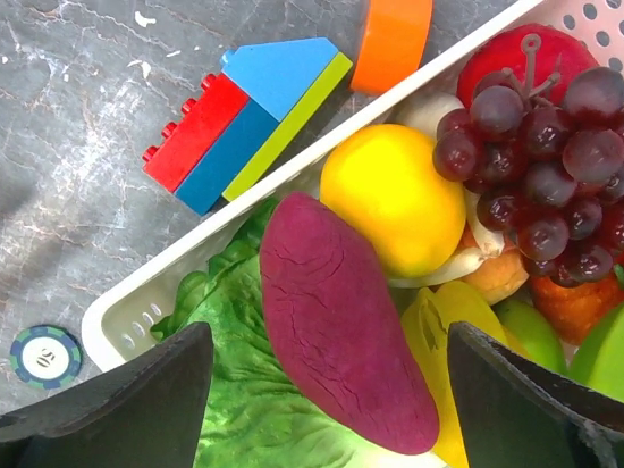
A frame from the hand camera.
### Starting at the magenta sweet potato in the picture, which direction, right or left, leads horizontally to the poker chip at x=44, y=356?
Left

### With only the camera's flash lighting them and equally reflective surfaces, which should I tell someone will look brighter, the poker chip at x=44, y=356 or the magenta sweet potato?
The magenta sweet potato

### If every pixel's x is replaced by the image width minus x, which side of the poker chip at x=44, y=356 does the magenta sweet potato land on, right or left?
Left

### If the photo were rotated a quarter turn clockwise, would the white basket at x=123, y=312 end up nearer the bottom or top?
Top

